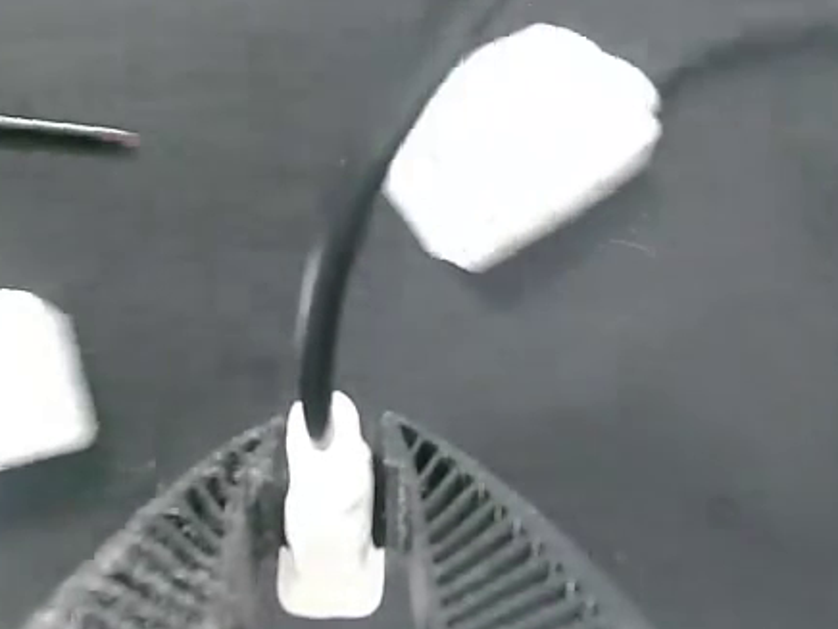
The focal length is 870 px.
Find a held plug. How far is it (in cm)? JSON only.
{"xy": [327, 520], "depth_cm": 12.0}
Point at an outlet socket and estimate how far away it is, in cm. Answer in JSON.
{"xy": [527, 145], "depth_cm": 17.6}
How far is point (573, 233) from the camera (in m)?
0.190
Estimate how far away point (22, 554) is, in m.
0.170
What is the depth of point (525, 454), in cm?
17.7
